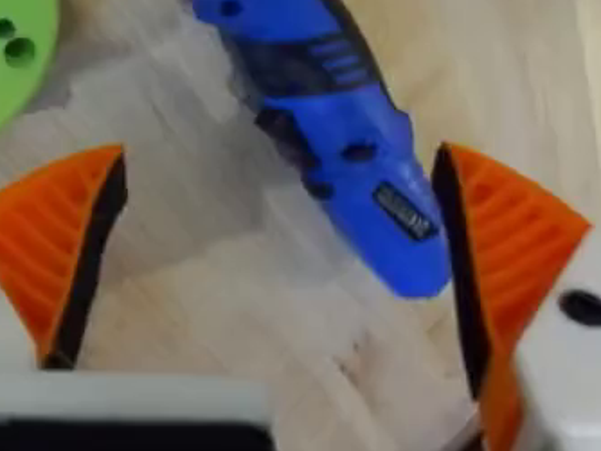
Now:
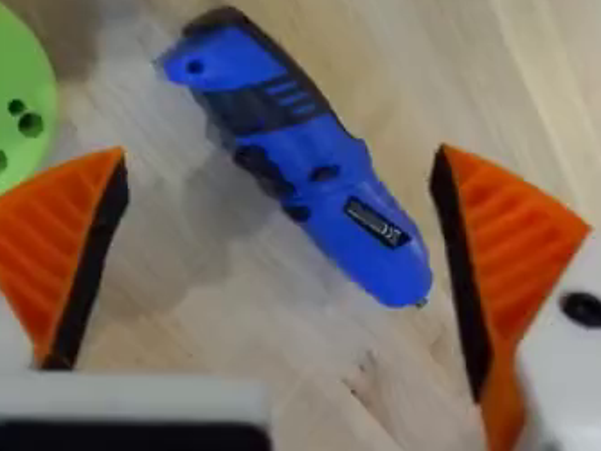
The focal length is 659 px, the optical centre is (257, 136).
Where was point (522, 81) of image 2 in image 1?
[584, 62]
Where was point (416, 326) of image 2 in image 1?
[419, 312]
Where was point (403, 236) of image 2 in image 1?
[431, 228]
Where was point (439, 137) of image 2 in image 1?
[484, 114]
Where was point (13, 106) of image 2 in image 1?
[0, 27]
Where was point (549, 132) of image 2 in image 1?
[597, 120]
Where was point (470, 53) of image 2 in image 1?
[538, 23]
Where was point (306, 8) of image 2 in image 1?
out of view
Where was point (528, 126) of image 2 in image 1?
[577, 112]
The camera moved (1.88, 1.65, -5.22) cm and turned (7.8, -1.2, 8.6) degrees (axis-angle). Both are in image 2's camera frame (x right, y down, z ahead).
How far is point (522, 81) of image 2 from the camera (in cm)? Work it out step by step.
Same point in image 1: (584, 62)
Lens distortion: small
Without the rotation = (584, 62) rotated by (-7.8, 1.2, -8.6) degrees = (590, 102)
Shift in x = 590 - 522 = 68 px
Pixels from centre = 590 - 257 = 333 px
Depth = (focal length · move right - pixels from centre · move ahead) / shift = (659 · 1.88 - 333 · (-5.22)) / 68 = (1238.92 - (-1738.26)) / 68 = 2977.18 / 68 = 43.8 cm
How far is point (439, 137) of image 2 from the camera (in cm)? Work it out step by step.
Same point in image 1: (484, 114)
Lens distortion: small
Without the rotation = (484, 114) rotated by (-7.8, 1.2, -8.6) degrees = (501, 169)
Shift in x = 501 - 439 = 62 px
Pixels from centre = 501 - 257 = 244 px
Depth = (focal length · move right - pixels from centre · move ahead) / shift = (659 · 1.88 - 244 · (-5.22)) / 62 = (1238.92 - (-1273.68)) / 62 = 2512.6 / 62 = 40.5 cm
